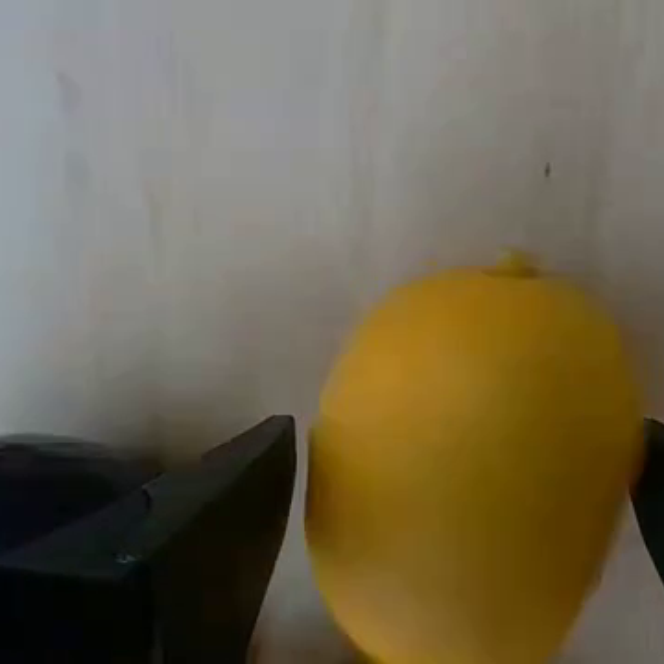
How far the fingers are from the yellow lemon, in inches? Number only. 1
